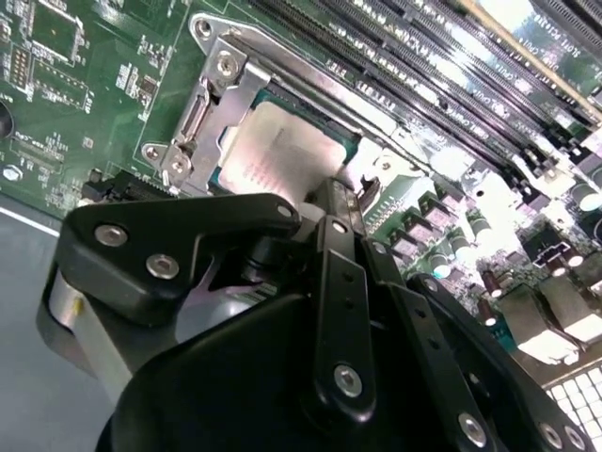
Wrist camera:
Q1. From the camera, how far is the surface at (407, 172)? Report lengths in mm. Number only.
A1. 154

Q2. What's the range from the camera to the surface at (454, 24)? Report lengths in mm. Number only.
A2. 119

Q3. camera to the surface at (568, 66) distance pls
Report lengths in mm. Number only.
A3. 125

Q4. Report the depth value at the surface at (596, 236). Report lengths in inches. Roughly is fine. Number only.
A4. 6

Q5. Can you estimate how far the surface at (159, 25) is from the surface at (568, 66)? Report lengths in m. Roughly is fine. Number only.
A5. 0.14

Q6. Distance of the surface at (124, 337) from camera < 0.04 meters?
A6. no

